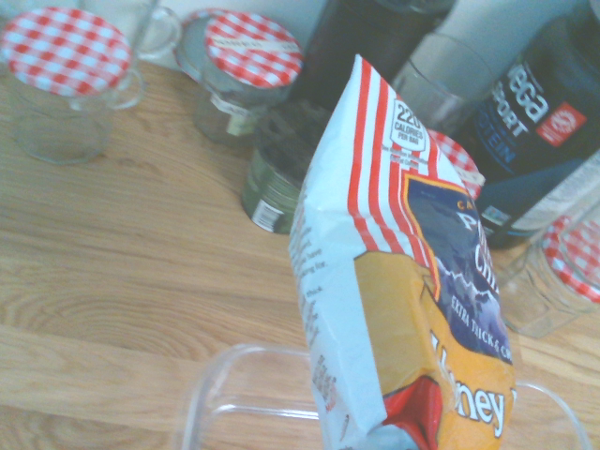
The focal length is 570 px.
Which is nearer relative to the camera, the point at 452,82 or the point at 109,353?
the point at 109,353

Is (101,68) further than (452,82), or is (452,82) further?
(452,82)

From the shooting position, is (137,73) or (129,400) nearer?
(129,400)

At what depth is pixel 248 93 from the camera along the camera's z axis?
0.481 metres

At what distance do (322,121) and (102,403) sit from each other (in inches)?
10.70

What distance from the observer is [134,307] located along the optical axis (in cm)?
42.3

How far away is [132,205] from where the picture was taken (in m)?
0.468

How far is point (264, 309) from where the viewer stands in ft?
1.505

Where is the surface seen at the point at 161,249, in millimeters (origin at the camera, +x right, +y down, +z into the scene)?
(-111, 24, 455)

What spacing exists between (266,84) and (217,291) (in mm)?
173

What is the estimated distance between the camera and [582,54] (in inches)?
16.81

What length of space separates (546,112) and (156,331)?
0.345 meters

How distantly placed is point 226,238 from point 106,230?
9.6cm

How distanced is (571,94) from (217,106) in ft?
0.937

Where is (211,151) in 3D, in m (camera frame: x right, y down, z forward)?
(-0.084, -0.064, 0.530)

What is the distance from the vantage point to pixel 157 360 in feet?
1.339

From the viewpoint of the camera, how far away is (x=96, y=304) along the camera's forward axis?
0.413 m

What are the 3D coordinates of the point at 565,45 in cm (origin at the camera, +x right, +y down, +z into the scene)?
(20.0, -13.2, 43.3)

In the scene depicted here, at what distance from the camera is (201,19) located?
0.529 m

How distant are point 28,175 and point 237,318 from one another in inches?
7.78

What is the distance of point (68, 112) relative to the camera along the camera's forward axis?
416 mm
